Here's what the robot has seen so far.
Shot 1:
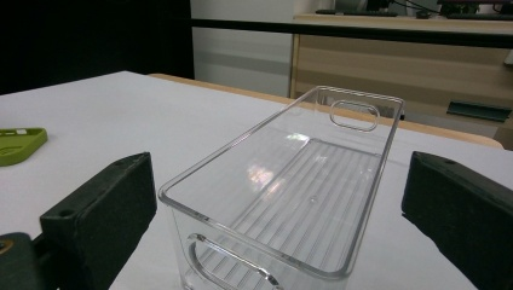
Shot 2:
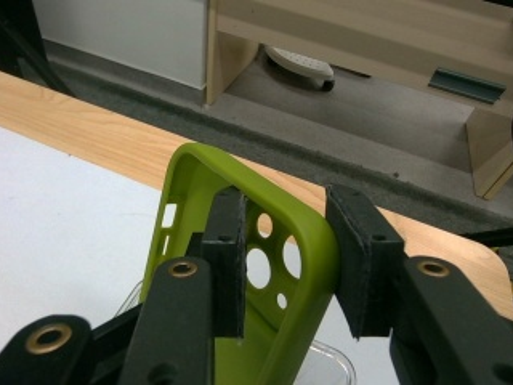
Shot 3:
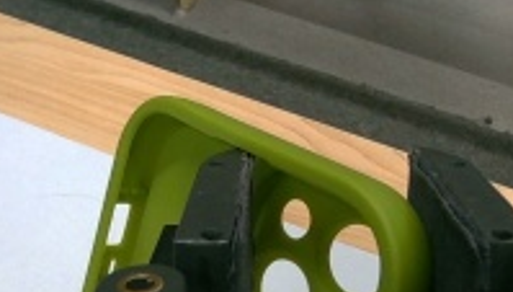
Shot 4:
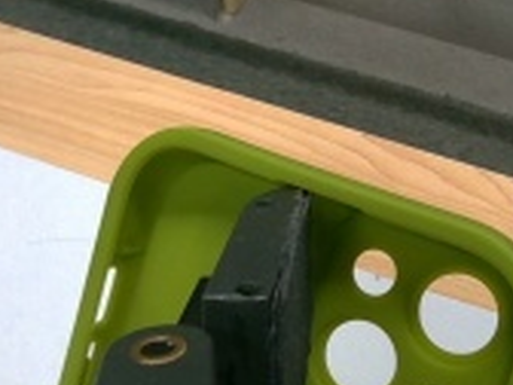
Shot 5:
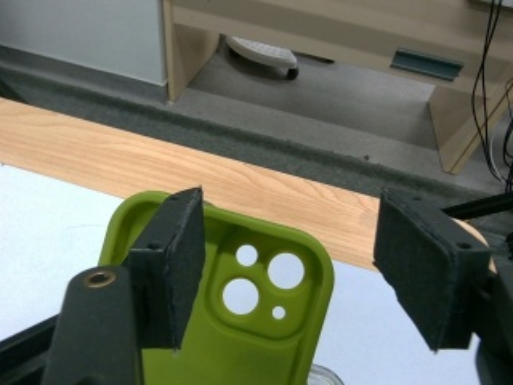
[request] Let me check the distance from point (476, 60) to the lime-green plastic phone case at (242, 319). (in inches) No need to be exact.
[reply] 50in.
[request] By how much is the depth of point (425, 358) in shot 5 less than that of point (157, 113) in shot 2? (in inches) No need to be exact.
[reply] 50in.
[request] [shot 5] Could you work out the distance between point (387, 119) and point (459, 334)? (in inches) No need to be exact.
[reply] 66in.
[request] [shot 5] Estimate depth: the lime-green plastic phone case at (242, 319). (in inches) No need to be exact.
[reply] 5in.
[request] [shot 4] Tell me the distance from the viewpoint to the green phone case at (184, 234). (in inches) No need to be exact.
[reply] 5in.
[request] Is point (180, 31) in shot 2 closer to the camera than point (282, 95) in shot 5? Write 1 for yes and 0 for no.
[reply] 1
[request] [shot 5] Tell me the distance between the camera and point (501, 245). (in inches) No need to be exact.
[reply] 46in.
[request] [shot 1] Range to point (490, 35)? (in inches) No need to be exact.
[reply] 32in.
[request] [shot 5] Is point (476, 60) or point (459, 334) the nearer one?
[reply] Point (459, 334).
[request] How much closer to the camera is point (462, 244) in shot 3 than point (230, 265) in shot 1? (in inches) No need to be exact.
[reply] 4in.
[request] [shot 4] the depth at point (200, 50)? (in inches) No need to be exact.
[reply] 57in.
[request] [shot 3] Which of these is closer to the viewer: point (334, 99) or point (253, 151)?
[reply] Point (253, 151).
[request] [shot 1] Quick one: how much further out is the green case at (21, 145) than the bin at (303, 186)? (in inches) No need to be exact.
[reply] 2in.
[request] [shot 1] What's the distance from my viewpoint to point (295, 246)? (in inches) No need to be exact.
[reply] 8in.
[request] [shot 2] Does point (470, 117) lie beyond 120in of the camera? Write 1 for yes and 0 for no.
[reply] 0
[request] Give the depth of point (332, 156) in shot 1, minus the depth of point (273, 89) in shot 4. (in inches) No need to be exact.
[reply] -42in.
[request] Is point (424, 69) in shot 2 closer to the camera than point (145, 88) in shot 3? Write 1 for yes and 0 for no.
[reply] 0
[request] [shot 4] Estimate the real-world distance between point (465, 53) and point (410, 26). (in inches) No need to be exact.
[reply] 6in.
